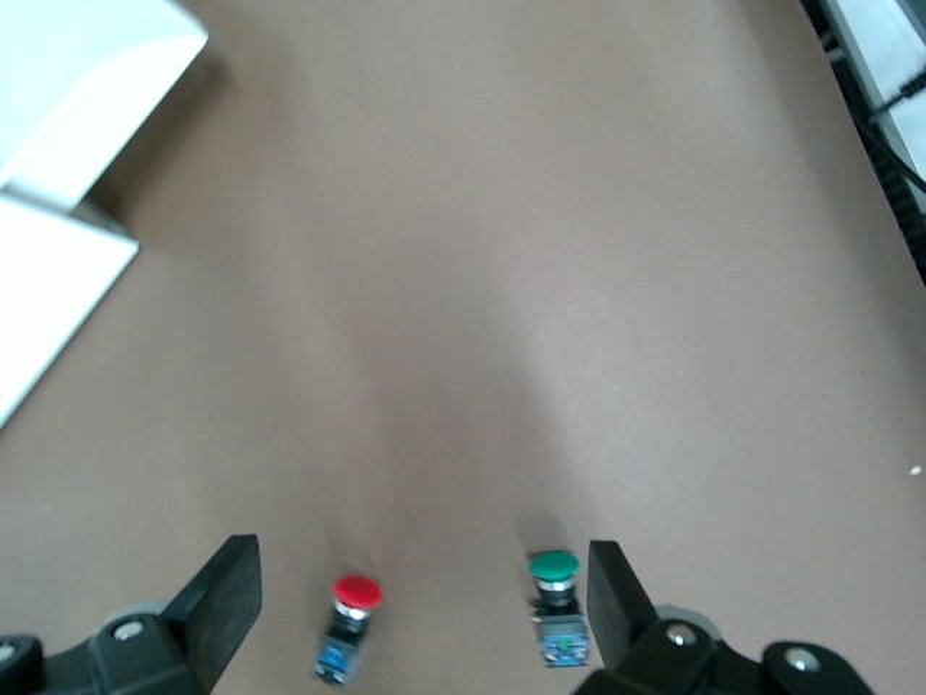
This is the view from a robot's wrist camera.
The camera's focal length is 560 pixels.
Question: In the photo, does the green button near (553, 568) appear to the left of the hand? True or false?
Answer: false

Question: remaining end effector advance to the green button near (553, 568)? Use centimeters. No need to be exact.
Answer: 25cm forward.

